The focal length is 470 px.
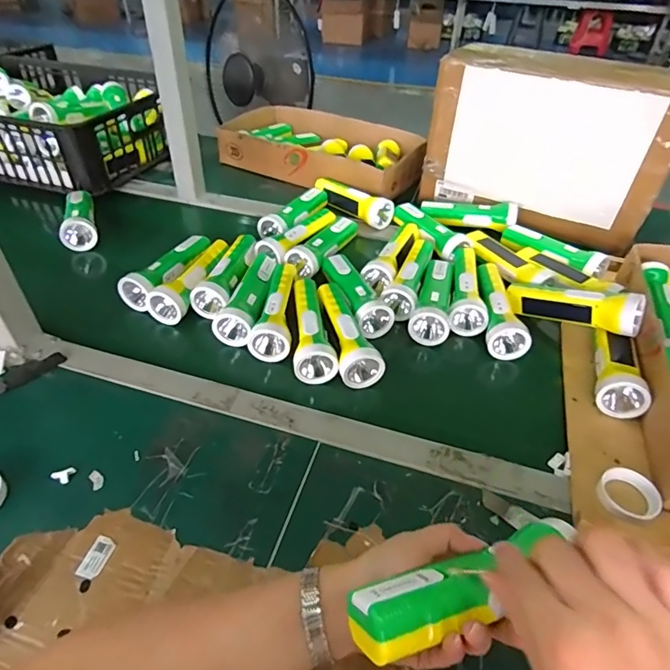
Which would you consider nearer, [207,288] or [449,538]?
[449,538]

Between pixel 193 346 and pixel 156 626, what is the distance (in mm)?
434

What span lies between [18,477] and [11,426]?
0.075 m

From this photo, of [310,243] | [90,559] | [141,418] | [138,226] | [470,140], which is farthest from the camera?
[138,226]

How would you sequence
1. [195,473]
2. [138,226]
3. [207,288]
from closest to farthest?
1. [195,473]
2. [207,288]
3. [138,226]

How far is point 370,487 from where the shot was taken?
1.546 ft

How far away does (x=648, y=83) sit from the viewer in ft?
2.249

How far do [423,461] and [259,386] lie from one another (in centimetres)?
24.1

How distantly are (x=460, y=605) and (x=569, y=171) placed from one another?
29.29 inches

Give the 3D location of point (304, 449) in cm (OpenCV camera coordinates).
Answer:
(-3.3, 12.4, 50.3)

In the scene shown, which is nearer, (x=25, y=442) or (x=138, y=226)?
(x=25, y=442)

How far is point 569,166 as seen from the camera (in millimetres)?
783

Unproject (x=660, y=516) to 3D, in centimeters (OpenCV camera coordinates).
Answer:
(31.6, 17.6, 45.2)

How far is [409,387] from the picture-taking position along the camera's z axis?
2.139ft

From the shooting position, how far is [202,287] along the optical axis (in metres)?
0.648

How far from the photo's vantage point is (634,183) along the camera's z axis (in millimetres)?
728

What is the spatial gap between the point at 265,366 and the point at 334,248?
9.82 inches

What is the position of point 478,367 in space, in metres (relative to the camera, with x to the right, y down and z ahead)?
(0.202, 0.046, 0.655)

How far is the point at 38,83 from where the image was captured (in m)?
1.319

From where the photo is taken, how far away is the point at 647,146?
2.285 ft

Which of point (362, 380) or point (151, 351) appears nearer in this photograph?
point (362, 380)

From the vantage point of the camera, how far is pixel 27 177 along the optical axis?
94.8 centimetres

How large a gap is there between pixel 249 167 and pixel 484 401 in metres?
0.722
